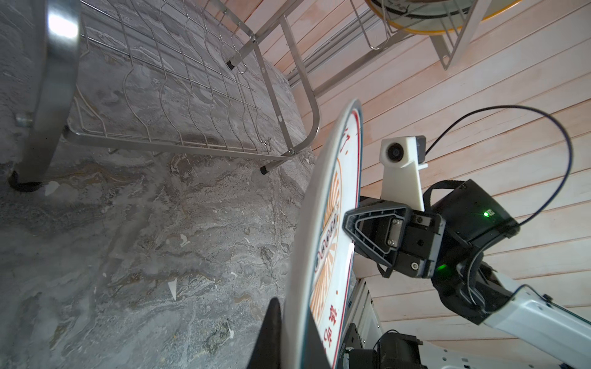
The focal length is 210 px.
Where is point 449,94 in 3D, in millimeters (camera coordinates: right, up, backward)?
(441, 245, -574)

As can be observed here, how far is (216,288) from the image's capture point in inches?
10.02

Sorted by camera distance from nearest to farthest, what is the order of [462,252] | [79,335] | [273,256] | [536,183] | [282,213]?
[79,335] < [462,252] < [273,256] < [282,213] < [536,183]

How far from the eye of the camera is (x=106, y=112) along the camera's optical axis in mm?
216

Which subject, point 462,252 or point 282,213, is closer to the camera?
point 462,252

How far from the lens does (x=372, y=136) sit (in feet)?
2.186

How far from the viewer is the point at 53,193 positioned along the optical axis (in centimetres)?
16.6

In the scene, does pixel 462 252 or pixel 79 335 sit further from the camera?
pixel 462 252

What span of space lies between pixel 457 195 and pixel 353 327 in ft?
1.309

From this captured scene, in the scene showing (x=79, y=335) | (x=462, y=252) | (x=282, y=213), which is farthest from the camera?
(x=282, y=213)

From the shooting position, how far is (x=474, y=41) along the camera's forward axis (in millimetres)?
542

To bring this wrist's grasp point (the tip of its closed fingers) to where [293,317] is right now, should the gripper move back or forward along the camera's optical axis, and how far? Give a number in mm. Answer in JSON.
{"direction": "back", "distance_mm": 26}

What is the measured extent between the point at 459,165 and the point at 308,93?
0.503 metres

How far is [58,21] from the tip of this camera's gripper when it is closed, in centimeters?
15.2

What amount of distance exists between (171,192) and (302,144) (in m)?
0.215

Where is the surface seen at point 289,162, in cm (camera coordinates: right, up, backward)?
(-0.3, 6.1, -52.4)

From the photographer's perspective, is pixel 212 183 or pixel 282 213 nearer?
pixel 212 183

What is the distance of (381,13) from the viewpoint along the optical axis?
9.28 inches

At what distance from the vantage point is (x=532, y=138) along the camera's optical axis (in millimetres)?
509

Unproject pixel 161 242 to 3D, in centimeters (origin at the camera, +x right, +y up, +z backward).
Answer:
(-13.7, -5.4, -22.0)

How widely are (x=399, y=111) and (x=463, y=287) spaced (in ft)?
1.685

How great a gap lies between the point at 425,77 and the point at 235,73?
0.532 m

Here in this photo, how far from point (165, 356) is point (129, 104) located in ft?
0.825

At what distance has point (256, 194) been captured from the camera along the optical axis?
1.236 ft

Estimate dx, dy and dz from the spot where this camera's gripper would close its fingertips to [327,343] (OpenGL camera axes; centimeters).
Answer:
(2.9, -6.2, -6.5)

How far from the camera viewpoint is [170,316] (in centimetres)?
20.5

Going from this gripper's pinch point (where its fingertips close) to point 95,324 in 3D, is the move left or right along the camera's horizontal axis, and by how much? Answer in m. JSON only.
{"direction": "left", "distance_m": 0.153}
